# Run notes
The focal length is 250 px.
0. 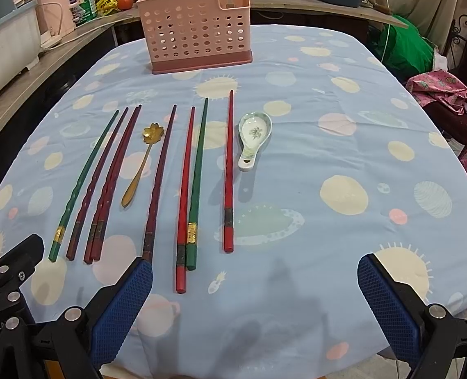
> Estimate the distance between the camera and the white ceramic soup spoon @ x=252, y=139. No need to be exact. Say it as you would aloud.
Twenty-seven centimetres.
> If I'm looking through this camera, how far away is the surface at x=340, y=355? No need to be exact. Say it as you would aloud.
Fourteen centimetres.
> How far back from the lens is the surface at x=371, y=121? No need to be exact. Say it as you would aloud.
Twenty-nine centimetres.
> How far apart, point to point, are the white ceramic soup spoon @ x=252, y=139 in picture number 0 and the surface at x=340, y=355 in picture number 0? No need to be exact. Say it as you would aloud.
Twenty-three centimetres.
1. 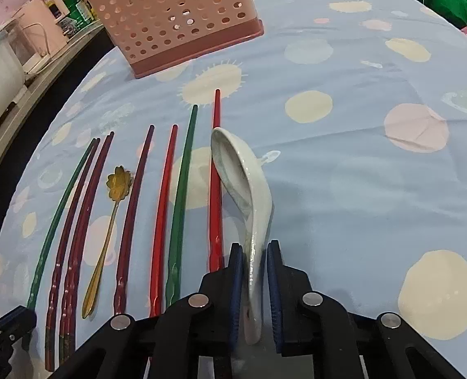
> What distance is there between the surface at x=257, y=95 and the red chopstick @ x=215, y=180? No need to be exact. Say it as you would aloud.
Eight centimetres.
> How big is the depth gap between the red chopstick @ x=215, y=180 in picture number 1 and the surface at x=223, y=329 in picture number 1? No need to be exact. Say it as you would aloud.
Ten centimetres.
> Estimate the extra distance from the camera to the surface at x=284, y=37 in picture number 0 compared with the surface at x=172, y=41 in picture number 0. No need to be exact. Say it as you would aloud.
Thirteen centimetres.
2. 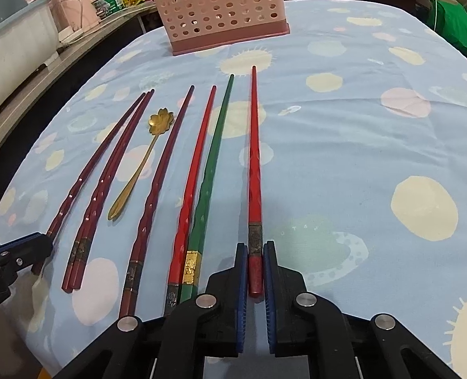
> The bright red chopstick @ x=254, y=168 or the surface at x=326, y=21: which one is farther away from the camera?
The surface at x=326, y=21.
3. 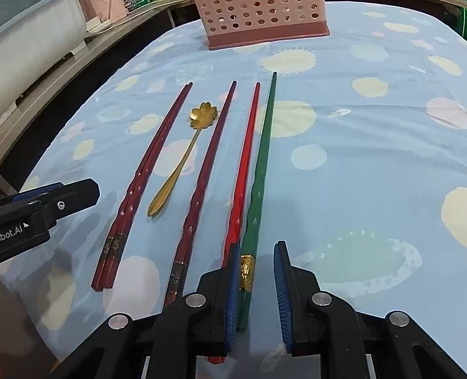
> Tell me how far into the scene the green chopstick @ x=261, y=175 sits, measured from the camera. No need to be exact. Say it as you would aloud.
Seventeen centimetres.
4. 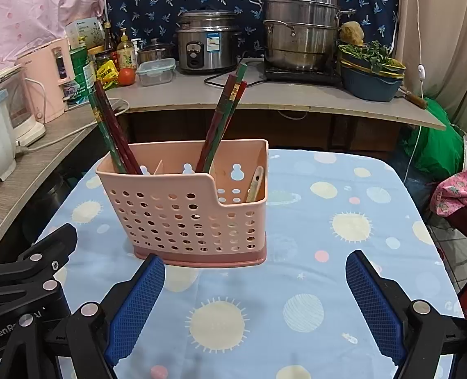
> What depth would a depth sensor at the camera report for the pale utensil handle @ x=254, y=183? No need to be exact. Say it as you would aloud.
Thirty centimetres.
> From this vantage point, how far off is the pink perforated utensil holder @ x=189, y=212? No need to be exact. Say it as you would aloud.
Twenty-six centimetres.
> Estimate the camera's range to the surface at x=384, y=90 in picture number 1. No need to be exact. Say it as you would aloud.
Sixteen centimetres.
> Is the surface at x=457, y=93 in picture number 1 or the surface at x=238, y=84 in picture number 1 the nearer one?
The surface at x=457, y=93 in picture number 1.
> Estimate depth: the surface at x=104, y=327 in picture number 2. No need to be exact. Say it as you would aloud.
Thirteen centimetres.
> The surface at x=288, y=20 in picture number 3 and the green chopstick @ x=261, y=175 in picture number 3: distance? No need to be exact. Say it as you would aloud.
Twenty-six centimetres.
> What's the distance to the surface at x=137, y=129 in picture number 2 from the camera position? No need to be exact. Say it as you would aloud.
Twenty-four centimetres.
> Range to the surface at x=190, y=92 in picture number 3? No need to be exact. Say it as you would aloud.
Twenty-seven centimetres.
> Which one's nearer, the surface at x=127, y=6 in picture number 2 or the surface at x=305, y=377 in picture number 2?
The surface at x=305, y=377 in picture number 2.
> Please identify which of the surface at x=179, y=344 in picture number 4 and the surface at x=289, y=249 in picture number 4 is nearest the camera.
The surface at x=179, y=344 in picture number 4.
